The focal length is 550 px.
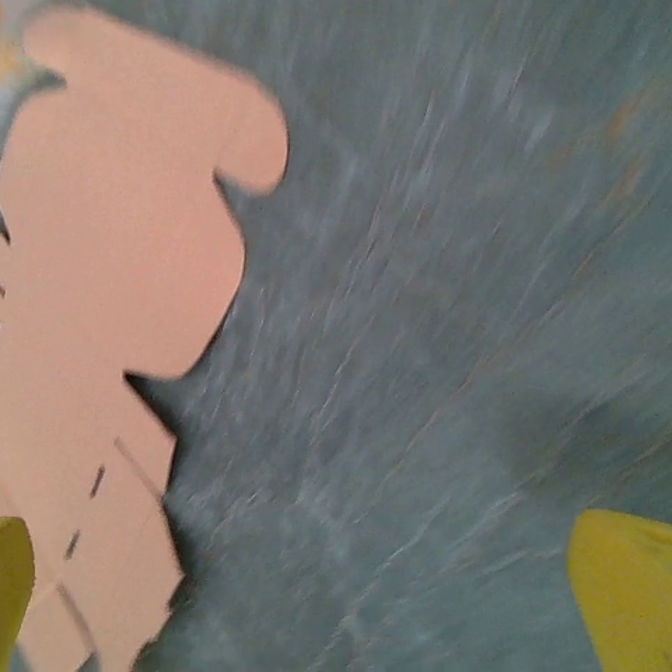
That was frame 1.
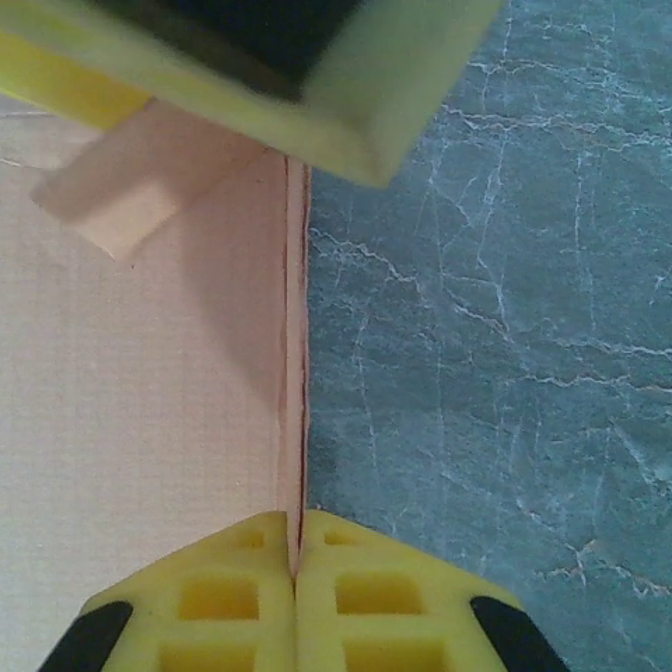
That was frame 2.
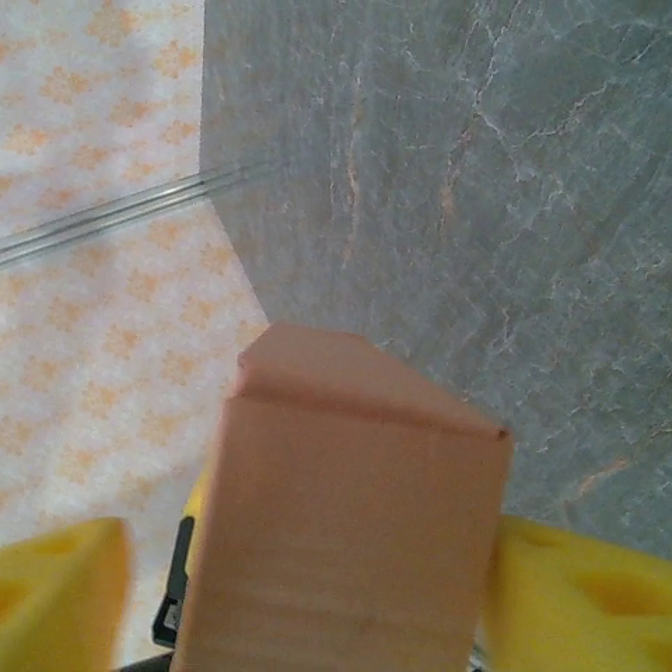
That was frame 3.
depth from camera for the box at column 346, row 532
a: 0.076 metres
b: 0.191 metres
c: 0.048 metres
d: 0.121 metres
a

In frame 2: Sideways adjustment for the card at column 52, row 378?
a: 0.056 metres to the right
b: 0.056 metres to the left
b

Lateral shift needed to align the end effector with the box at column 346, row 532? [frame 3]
0.007 metres to the right

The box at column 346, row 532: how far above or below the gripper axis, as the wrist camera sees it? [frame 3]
0.014 metres up

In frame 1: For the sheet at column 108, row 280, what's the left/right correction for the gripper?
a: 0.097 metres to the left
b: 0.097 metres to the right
a

